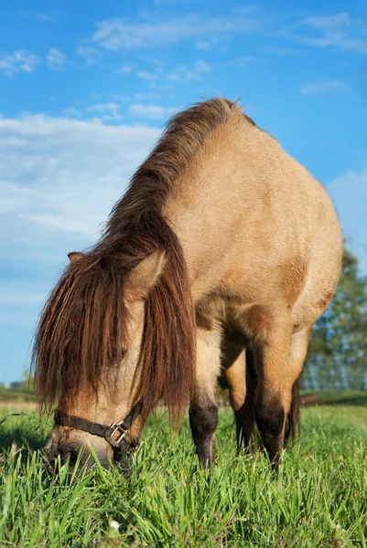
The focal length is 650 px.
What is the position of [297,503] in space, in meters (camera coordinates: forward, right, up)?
(3.04, 0.54, -1.08)

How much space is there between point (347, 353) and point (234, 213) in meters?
34.0

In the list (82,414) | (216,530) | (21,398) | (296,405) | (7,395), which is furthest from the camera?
(7,395)

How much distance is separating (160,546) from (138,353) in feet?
4.51

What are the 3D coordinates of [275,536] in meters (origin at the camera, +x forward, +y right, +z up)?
(2.79, 0.40, -1.13)

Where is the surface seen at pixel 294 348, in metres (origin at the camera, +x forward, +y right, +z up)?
(6.67, 1.14, -0.77)

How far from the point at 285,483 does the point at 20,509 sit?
1.56 m

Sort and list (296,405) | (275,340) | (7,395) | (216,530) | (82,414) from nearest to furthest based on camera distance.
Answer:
1. (216,530)
2. (82,414)
3. (275,340)
4. (296,405)
5. (7,395)

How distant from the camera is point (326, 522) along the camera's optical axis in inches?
115

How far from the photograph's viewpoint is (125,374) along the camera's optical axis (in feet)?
12.3

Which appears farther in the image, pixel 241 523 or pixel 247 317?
pixel 247 317

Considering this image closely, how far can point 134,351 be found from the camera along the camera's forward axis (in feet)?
12.5

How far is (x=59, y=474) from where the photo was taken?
3.28 meters

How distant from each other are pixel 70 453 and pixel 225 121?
2.95 metres

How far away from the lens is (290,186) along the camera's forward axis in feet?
18.4

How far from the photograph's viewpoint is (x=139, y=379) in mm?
3826

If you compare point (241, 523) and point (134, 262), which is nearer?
point (241, 523)

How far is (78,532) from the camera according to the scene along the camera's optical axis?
273 cm

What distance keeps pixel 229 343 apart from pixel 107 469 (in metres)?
2.37

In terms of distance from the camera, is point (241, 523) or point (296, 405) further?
point (296, 405)

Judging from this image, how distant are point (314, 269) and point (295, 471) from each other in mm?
2281

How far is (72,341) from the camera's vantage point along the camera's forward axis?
355cm

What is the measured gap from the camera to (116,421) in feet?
12.4
